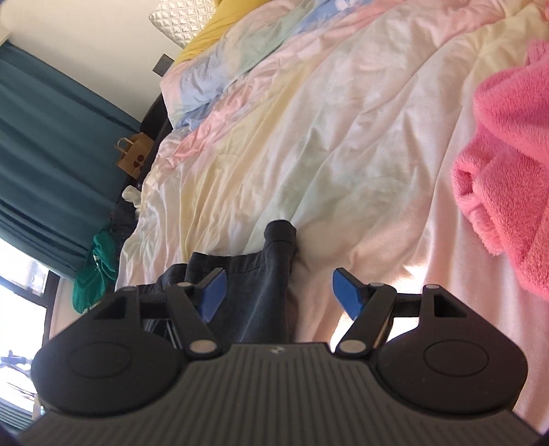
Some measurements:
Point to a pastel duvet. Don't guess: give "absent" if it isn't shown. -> (343, 137)
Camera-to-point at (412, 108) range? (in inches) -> 8.3 inches
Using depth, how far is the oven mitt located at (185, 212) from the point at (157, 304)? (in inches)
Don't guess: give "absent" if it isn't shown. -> absent
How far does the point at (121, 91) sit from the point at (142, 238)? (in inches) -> 59.3 inches
